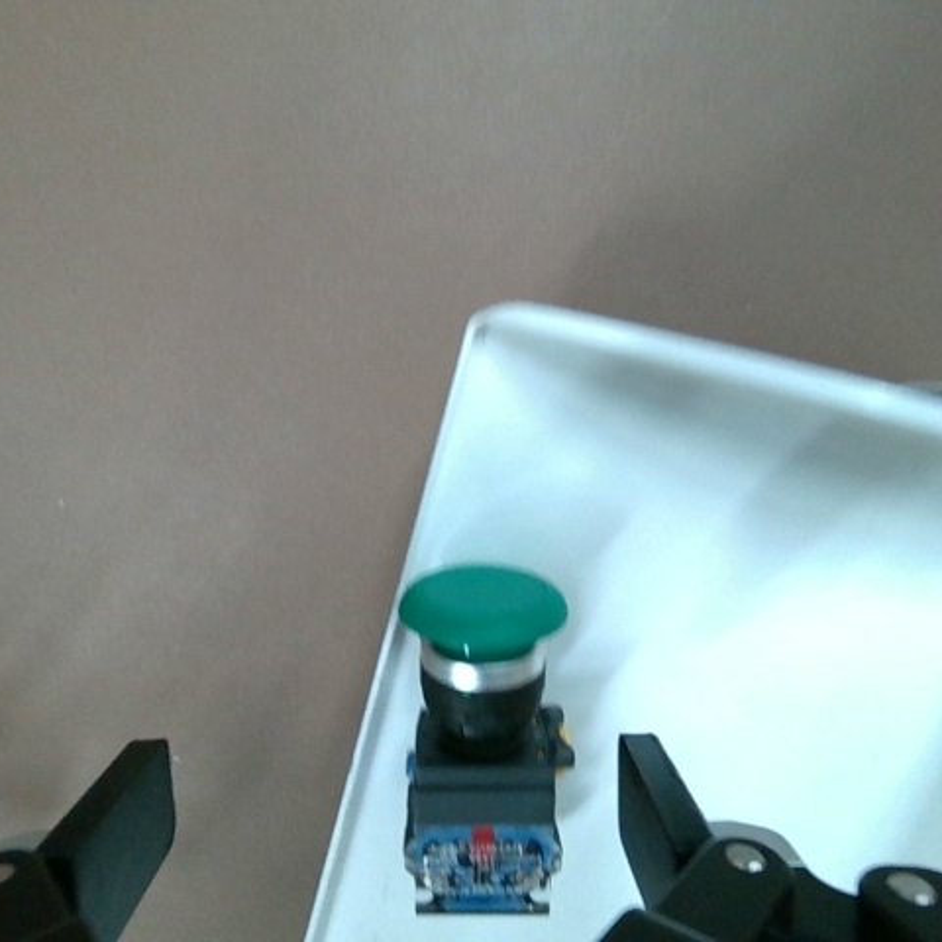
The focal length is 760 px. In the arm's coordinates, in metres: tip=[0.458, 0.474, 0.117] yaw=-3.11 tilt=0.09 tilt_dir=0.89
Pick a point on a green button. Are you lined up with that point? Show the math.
Green button: at (481, 613)
Where the gripper would land: (404, 700)
Gap right in the image ≈ 0.019 m
Gap up in the image ≈ 0.021 m
Image right, in the arm's axes = (cos(yaw), sin(yaw)) = (cos(-3.11), sin(-3.11)) = (-1.000, -0.032)
Image up, in the arm's axes = (-sin(yaw), cos(yaw)) = (0.032, -1.000)
Move = gap right * image right + gap up * image up = 0.019 * (-1.000, -0.032) + 0.021 * (0.032, -1.000) = (-0.018, -0.022) m
New position = tip + move = (0.458, 0.474) + (-0.018, -0.022) = (0.440, 0.452) m
Length of the move = sqrt((-0.018)^2 + (-0.022)^2) = 0.028 m
Lined up (within 0.02 m)? 0.028 >= 0.02, so no
